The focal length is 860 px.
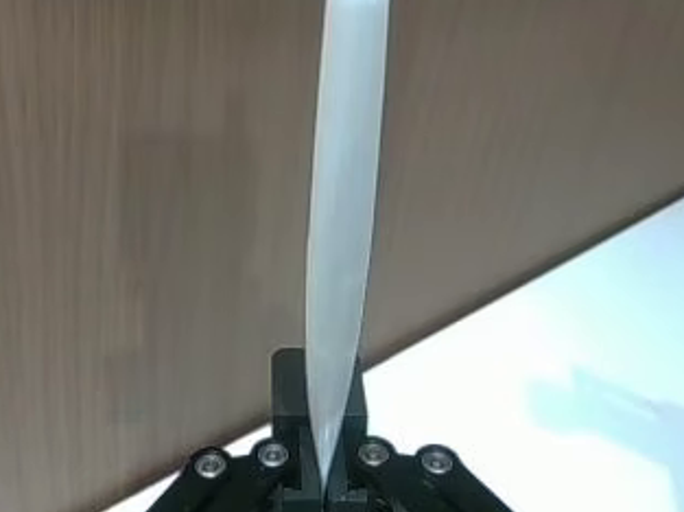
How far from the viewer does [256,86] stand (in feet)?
0.97

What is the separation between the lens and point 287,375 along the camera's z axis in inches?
6.90

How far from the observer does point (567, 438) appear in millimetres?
444

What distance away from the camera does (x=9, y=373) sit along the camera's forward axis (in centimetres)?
29.5

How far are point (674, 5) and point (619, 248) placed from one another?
174mm

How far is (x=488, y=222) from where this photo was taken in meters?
0.47

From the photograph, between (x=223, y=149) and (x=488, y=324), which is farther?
(x=488, y=324)

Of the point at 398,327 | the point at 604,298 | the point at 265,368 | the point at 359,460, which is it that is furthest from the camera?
the point at 604,298

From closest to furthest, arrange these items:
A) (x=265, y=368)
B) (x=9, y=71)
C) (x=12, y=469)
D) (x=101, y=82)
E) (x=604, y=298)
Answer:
(x=9, y=71)
(x=101, y=82)
(x=12, y=469)
(x=265, y=368)
(x=604, y=298)

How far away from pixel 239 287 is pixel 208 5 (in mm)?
130

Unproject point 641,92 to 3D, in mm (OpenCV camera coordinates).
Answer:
(176, -97, 513)

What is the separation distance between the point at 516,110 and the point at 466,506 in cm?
30.1

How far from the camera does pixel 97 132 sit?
10.32 inches

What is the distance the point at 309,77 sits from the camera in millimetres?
313

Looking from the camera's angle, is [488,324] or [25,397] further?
[488,324]

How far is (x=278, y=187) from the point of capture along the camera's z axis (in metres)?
0.34

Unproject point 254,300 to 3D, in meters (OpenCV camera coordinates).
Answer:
(-0.038, 0.019, 0.369)

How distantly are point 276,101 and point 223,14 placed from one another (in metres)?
0.05

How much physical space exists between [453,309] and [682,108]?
0.21m

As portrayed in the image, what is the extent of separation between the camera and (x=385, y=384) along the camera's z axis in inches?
17.82

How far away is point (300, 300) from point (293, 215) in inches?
2.10

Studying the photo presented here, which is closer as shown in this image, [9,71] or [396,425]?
[9,71]

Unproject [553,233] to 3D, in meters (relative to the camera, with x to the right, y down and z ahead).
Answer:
(0.130, -0.015, 0.540)
